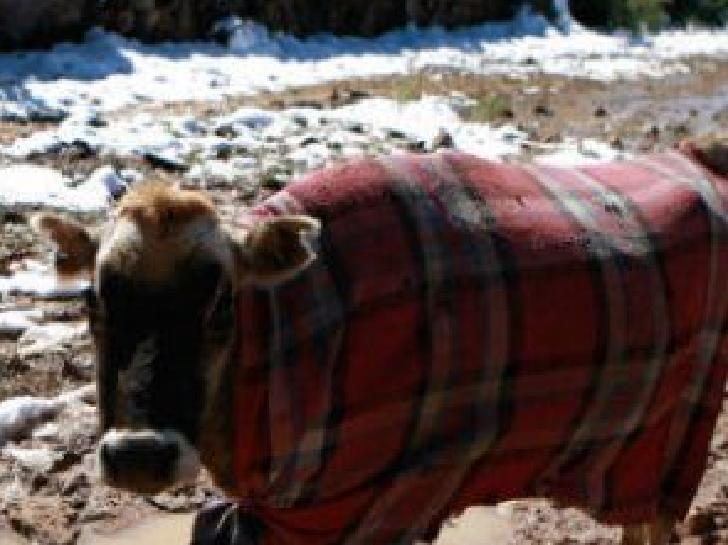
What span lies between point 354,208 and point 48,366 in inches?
109

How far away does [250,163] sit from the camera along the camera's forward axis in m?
9.23

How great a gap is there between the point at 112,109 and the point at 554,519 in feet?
27.9

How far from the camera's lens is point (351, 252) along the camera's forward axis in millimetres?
2893

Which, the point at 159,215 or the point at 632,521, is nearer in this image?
the point at 159,215

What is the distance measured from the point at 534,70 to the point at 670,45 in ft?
21.4

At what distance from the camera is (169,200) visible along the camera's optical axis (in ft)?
8.82

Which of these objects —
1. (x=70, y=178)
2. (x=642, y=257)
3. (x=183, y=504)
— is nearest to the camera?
(x=642, y=257)

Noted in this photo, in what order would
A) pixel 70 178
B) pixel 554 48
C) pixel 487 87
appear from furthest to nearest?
1. pixel 554 48
2. pixel 487 87
3. pixel 70 178

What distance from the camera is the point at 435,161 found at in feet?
10.5

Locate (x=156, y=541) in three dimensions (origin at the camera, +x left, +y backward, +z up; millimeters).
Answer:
(766, -4119, -994)

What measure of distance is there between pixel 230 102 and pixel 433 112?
88.4 inches

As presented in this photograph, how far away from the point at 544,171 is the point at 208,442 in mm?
1380

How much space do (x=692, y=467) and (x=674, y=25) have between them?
24.7m

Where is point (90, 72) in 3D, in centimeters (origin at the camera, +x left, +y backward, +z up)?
(326, -1367, 236)

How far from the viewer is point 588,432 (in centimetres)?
330

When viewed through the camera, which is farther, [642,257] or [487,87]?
[487,87]

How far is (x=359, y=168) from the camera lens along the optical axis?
308cm

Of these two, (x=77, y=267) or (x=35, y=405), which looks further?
(x=35, y=405)

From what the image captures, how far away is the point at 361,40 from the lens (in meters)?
19.6

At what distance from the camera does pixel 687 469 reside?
3.69 metres

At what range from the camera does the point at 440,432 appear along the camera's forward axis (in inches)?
116

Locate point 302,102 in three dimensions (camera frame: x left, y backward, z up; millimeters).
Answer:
(701, -12989, 1889)
